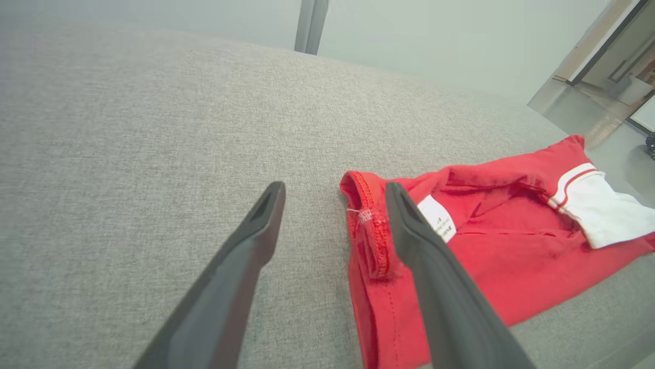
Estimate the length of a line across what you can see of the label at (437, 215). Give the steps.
True size ≈ 3.0 cm
Edges: (423, 198), (453, 236)
Size in the image = √((453 - 423)² + (236 - 198)²) = 48 px
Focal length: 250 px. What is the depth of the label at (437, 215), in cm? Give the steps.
Depth = focal length × true size / size in the image = 250 × 3.0 / 48 = 15.6 cm
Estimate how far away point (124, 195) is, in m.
0.149
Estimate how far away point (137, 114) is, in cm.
19.4
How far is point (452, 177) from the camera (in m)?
0.191
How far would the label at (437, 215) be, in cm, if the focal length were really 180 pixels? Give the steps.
Depth = focal length × true size / size in the image = 180 × 3.0 / 48 = 11.2 cm
